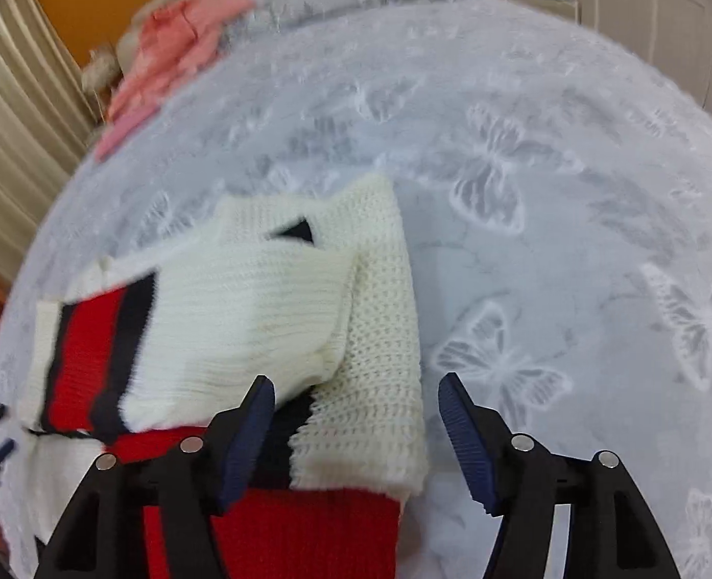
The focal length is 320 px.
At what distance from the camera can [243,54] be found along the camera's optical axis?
2.463 ft

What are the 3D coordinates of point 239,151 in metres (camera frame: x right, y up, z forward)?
(-0.139, 0.166, 0.335)

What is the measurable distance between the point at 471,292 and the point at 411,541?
5.34 inches

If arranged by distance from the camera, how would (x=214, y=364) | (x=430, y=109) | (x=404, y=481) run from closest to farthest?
(x=404, y=481) < (x=214, y=364) < (x=430, y=109)

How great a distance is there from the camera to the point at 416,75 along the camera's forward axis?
33.7cm

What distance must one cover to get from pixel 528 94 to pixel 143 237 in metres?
0.47

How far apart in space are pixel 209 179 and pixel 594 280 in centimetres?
37.3

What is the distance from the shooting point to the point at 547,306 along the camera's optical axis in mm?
152

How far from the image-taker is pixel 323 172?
0.858 feet

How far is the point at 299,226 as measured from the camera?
0.19 meters

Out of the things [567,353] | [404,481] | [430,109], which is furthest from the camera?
[430,109]

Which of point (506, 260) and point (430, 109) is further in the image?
point (430, 109)

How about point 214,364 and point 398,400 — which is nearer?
point 398,400

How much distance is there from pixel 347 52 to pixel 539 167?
0.46 metres

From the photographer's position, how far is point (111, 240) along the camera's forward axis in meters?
0.34

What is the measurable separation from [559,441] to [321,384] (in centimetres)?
12.0

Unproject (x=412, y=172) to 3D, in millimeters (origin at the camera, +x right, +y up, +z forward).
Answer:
(44, 92, 234)

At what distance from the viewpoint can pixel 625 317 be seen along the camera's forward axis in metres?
0.13

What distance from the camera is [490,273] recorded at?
172mm

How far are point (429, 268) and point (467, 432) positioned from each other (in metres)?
0.11

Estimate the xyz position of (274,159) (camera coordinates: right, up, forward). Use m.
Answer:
(-0.083, 0.134, 0.299)

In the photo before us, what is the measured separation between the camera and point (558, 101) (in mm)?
249
